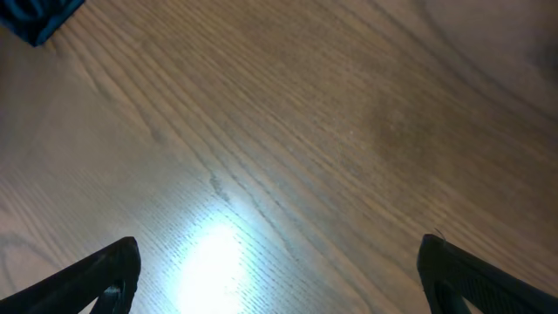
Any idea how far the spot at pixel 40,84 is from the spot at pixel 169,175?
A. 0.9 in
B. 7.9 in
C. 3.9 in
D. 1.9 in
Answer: B.
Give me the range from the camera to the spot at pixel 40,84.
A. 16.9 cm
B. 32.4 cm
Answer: B.
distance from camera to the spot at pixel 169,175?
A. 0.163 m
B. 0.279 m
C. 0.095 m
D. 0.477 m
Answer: B.
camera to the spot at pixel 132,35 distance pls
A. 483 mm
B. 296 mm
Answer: B.
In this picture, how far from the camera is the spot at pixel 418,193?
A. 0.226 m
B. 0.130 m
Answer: A.
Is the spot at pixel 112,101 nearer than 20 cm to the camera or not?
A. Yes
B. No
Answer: B.
